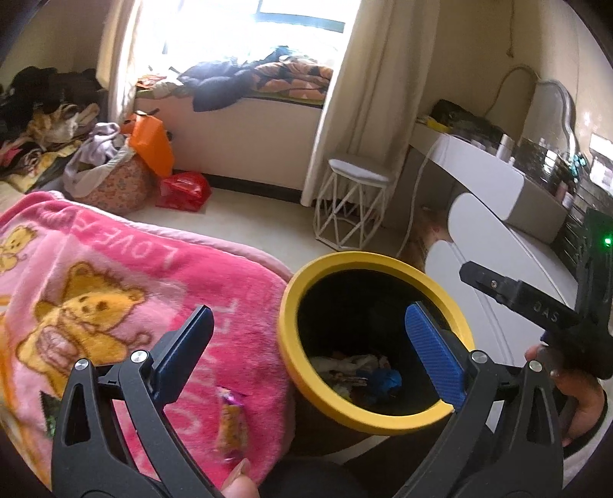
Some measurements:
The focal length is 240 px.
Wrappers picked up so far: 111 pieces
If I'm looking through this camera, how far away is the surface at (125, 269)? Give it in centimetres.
26.1 cm
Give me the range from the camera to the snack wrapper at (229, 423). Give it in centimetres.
14.7 cm
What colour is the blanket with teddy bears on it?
Pink
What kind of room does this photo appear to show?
A bedroom
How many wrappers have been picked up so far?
111 pieces
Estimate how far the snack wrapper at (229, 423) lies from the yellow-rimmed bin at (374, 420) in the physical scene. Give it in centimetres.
12.6 cm
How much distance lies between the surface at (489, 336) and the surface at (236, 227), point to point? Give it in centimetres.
122.2 cm
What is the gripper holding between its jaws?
Nothing
